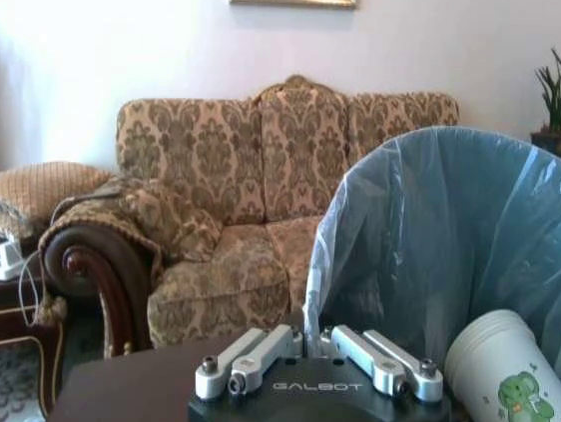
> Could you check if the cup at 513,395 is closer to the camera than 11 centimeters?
no
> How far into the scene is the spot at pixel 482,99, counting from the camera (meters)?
It's roughly 2.396 meters from the lens.
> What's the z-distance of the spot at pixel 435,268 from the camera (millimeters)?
The spot at pixel 435,268 sits about 230 millimeters away.
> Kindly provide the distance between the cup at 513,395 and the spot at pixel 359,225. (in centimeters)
Just about 13.9 centimeters.
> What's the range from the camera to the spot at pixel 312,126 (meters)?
Approximately 1.869 meters.
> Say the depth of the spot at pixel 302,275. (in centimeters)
129.1 centimeters from the camera.
